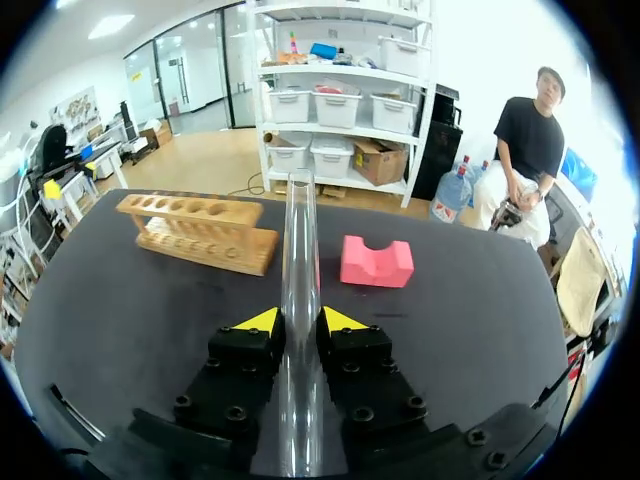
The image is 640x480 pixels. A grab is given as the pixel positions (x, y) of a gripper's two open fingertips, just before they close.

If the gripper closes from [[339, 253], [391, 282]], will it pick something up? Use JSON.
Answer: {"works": false, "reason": "finger_hits_object"}

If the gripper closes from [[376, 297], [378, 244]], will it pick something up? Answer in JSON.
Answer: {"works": true}

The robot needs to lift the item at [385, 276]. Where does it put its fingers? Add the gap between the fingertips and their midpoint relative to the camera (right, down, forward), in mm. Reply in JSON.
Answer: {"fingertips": [[372, 243], [374, 298]], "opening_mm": 84, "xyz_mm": [81, 43, 248]}

